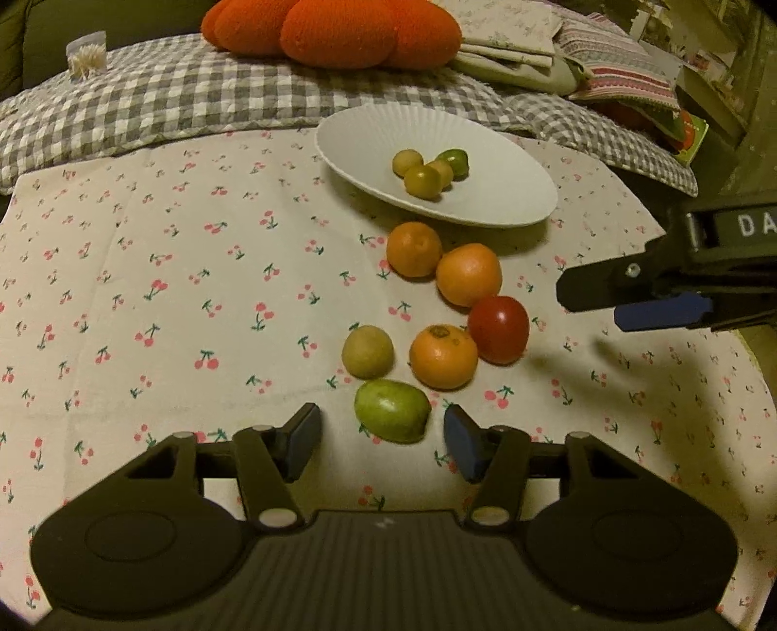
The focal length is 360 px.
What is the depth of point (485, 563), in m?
0.048
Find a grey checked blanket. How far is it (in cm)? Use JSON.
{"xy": [168, 88], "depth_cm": 28.1}
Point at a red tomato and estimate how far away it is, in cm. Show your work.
Location: (498, 323)
Endpoints: (498, 296), (498, 364)
Size in the image = 364 - 296 = 68 px
True size ~ 3.8 cm
Depth = focal length * true size / size in the image = 360 * 3.8 / 68 = 20.1 cm
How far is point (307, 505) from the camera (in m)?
0.142
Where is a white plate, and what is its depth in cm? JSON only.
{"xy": [508, 189], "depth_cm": 30.2}
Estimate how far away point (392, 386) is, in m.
0.160
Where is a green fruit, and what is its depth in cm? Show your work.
Location: (395, 410)
Endpoints: (354, 401), (427, 419)
Size in the image = sqrt((427 - 354)**2 + (419 - 401)**2) = 75 px
True size ~ 3.4 cm
Depth = focal length * true size / size in the image = 360 * 3.4 / 75 = 16.3 cm
